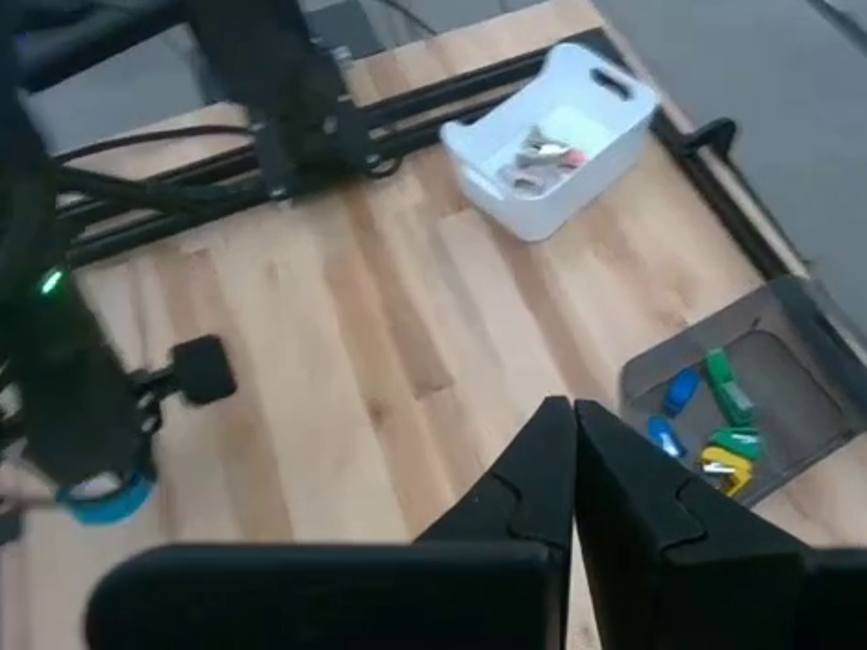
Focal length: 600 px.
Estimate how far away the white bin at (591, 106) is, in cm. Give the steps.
True size ≈ 21.1 cm
Opposite edges: (473, 200), (626, 74)
Size in pixels = √((626 - 473)² + (200 - 74)²) = 198 px
Depth = focal length · true size / size in pixels = 600 · 21.1 / 198 = 63.9 cm
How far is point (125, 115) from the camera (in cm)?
176.1
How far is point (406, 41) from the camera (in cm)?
163.0
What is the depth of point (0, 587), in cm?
48.4
